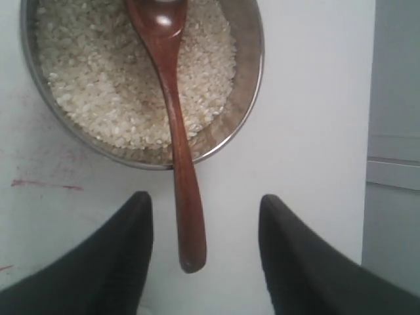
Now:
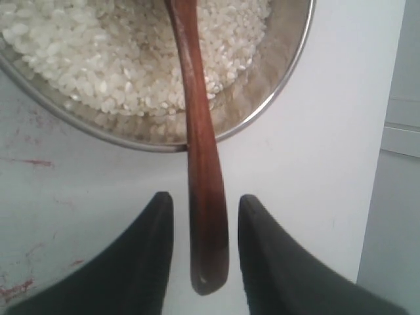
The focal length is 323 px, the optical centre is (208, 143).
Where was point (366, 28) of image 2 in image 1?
[334, 78]
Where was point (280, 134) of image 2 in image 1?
[262, 167]
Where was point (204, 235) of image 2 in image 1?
[180, 221]
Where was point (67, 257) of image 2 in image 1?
hidden
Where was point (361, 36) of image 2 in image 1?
[329, 85]
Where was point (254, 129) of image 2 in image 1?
[238, 162]
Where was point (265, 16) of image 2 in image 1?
[231, 77]
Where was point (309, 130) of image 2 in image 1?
[289, 163]
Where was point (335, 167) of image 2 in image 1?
[317, 195]
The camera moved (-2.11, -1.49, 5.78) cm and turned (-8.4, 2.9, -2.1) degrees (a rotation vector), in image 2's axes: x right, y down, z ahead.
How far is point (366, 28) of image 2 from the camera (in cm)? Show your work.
Same point in image 1: (334, 78)
Lens distortion: small
With the camera's turn undone = (334, 78) rotated by (8.4, -2.9, 2.1) degrees = (323, 33)
Parallax in x = 323 - 366 = -43 px
Pixels from centre = 323 - 208 = 115 px
Depth = (focal length · move right - pixels from centre · move ahead) / parallax = (323 · (-2.11) - 115 · 5.78) / (-43) = (-681.53 - 664.7) / (-43) = -1346.23 / (-43) = 31.3 cm
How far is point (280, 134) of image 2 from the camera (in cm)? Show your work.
Same point in image 1: (262, 167)
Lens distortion: small
With the camera's turn undone = (262, 167) rotated by (8.4, -2.9, 2.1) degrees = (245, 121)
Parallax in x = 245 - 280 = -35 px
Pixels from centre = 245 - 208 = 37 px
Depth = (focal length · move right - pixels from centre · move ahead) / parallax = (323 · (-2.11) - 37 · 5.78) / (-35) = (-681.53 - 213.86) / (-35) = -895.39 / (-35) = 25.6 cm
